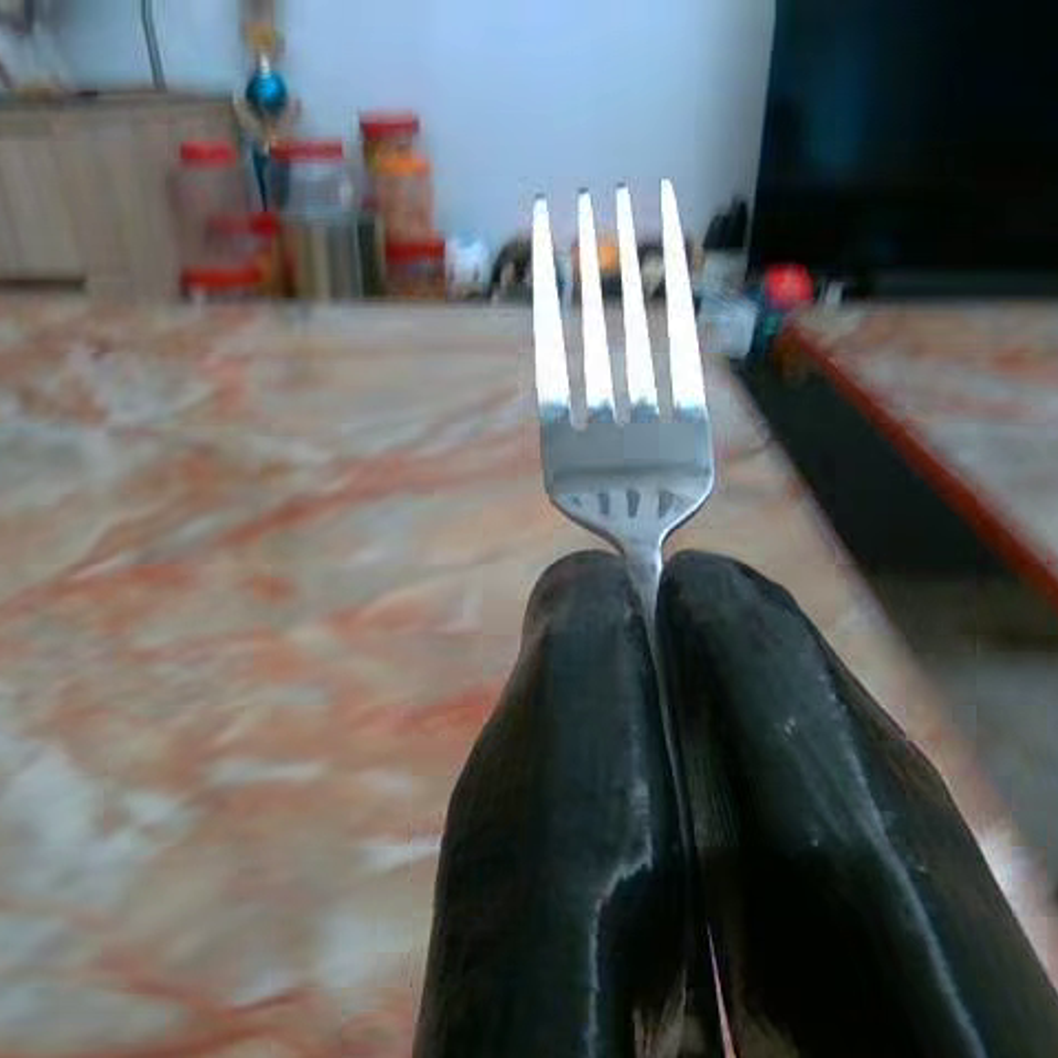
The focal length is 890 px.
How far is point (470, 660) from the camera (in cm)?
34.7
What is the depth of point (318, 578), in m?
0.404
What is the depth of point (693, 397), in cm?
12.5
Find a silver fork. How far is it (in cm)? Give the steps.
Position in the image: (629, 472)
Edges: (540, 425), (707, 406)
Span in the image = sqrt((707 - 540)**2 + (425 - 406)**2) = 168 px
True span ~ 2.3 cm
Depth = focal length * true span / span in the image = 890 * 2.3 / 168 = 12.2 cm
